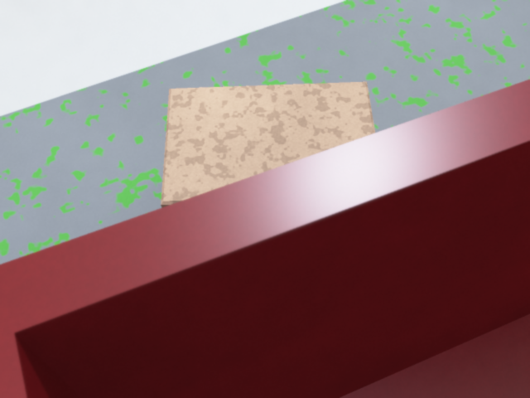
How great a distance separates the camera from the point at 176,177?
0.589 ft

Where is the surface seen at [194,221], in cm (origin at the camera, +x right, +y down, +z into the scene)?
(-1.0, 0.3, 8.3)

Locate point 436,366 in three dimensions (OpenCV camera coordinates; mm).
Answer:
(54, 53, 189)

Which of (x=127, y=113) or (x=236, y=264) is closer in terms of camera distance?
(x=236, y=264)

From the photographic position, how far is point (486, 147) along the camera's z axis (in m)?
0.09

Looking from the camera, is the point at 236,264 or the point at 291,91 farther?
the point at 291,91

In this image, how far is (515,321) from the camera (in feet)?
0.65

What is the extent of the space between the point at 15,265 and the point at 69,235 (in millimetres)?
145

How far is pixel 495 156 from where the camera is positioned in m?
0.09

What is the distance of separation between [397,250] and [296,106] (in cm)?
9.8

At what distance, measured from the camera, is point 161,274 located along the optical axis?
79 mm

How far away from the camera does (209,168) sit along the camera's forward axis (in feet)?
0.59

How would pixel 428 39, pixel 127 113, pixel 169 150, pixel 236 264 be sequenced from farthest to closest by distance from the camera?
pixel 428 39, pixel 127 113, pixel 169 150, pixel 236 264

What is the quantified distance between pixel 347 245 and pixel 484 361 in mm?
119

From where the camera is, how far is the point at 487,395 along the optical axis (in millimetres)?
184

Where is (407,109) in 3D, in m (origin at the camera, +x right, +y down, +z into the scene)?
(0.059, -0.037, 0.250)

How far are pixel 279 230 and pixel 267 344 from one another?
0.04 metres

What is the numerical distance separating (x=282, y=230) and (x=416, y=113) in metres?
0.18

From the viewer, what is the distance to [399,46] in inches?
10.65

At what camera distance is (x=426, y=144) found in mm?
90

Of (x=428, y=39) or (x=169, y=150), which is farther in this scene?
(x=428, y=39)

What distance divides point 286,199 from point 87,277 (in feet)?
0.10

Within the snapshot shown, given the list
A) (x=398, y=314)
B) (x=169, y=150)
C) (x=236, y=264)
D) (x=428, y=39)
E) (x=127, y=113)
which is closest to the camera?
(x=236, y=264)
